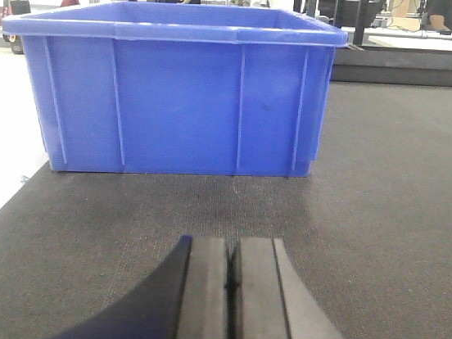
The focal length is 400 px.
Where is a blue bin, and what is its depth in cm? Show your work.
Position in the image: (152, 88)
Endpoints: (33, 84), (327, 91)
Size in pixels = √((327 − 33)² + (91 − 84)²) = 294 px
True size ≈ 31.5 cm
Depth = focal length × true size ÷ size in pixels = 400 × 31.5 ÷ 294 = 42.9 cm
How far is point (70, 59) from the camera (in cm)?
41.3
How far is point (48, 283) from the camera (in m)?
0.305
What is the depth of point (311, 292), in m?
0.308
